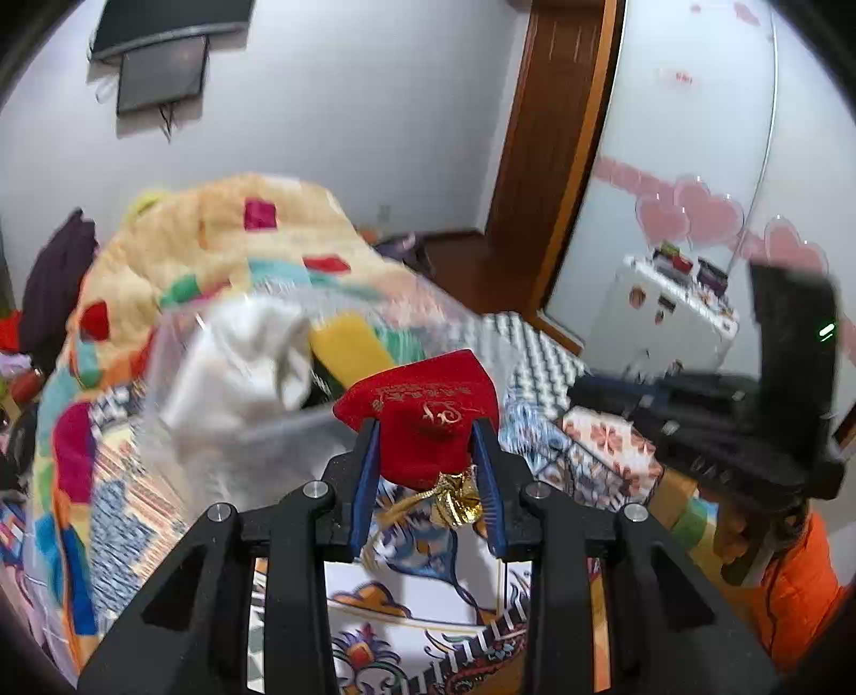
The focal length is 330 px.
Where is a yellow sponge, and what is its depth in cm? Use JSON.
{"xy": [346, 344], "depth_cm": 19.3}
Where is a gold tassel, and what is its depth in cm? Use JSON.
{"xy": [456, 505], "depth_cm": 11.4}
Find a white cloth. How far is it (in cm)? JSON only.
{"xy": [245, 370], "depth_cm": 14.6}
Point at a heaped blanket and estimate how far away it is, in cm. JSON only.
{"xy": [233, 235], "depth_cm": 60.5}
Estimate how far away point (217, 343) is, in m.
0.139
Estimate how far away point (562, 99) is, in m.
1.470
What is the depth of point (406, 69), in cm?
130.7
